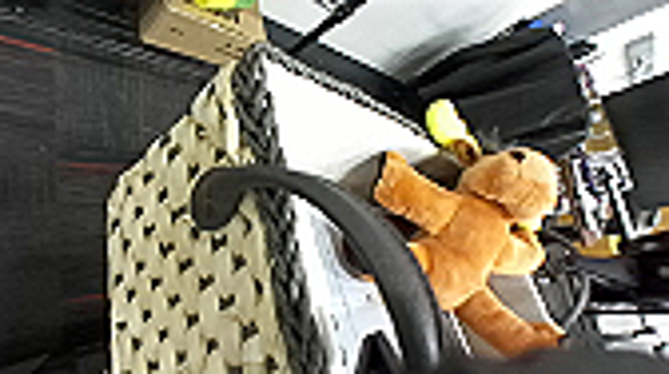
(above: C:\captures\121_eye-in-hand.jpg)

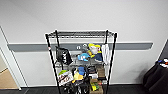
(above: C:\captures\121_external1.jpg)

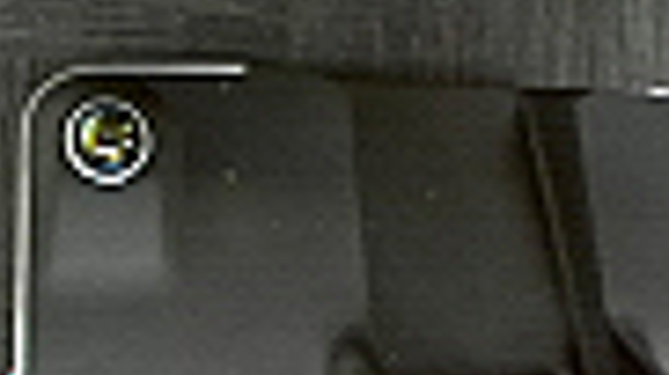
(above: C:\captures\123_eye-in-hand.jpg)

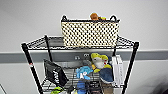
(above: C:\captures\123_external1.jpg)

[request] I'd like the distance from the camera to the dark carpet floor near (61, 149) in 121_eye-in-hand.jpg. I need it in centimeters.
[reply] The depth is 88.3 centimeters.
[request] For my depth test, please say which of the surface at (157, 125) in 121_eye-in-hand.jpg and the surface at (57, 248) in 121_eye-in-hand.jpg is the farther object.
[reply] Looks like the surface at (157, 125) in 121_eye-in-hand.jpg.
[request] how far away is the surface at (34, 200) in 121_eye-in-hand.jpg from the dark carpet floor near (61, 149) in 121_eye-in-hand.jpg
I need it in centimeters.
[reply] Roughly 15.1 centimeters.
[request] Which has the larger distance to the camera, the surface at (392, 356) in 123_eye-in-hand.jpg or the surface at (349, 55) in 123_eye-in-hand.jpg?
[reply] The surface at (349, 55) in 123_eye-in-hand.jpg is the farther one.
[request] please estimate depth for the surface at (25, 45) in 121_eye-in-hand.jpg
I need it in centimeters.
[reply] 88.4 centimeters or so.
